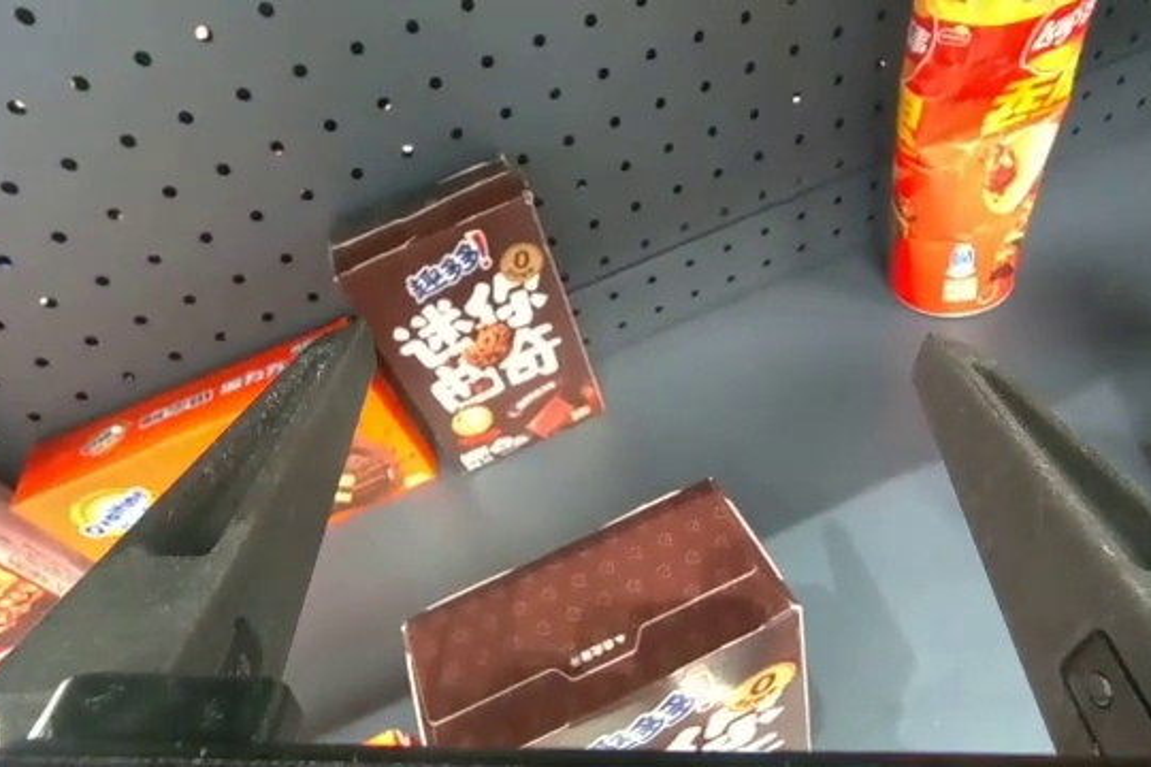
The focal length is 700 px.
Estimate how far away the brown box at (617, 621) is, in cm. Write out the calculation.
Actual span ≈ 9.3 cm
Endpoints: (403, 633), (799, 612)
Span in the image = sqrt((799 - 403)^2 + (633 - 612)^2) = 397 px
Distance = focal length * actual span / span in the image = 700 * 9.3 / 397 = 16.4 cm
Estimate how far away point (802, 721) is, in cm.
20.9
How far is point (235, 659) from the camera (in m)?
0.076
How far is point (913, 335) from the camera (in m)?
0.401
